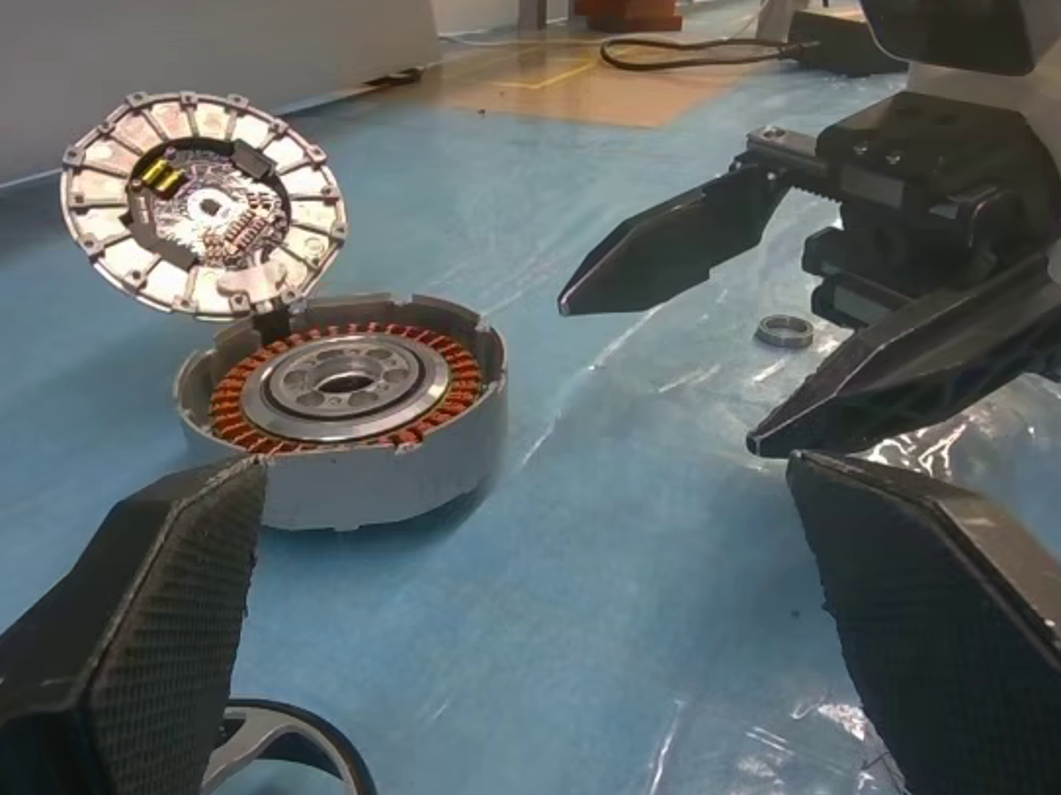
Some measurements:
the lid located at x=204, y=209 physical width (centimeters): 8.9
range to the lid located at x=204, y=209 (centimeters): 25.5
